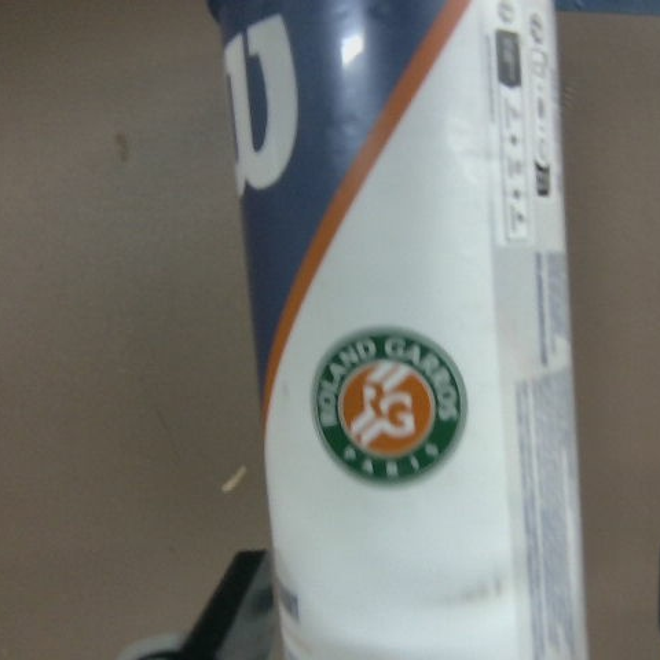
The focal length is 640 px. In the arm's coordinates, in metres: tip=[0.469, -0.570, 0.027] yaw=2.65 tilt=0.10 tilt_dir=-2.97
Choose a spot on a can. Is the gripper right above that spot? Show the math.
Can: pixel (398, 129)
Spot straight below the gripper: (443, 515)
Offset right in the picture: about -0.017 m
Offset up in the picture: about 0.091 m
Picture right, in the arm's axes = (cos(yaw), sin(yaw)) = (cos(2.65), sin(2.65)) = (-0.882, 0.472)
Picture up, in the arm's axes = (-sin(yaw), cos(yaw)) = (-0.472, -0.882)
Move = offset right * picture right + offset up * picture up = -0.017 * (-0.882, 0.472) + 0.091 * (-0.472, -0.882) = (-0.028, -0.088) m
Goal = tip + move = (0.469, -0.570) + (-0.028, -0.088) = (0.441, -0.658) m
Length of the move = sqrt((-0.028)^2 + (-0.088)^2) = 0.092 m
Lined up (within 0.02 m)? 0.092 >= 0.02, so no
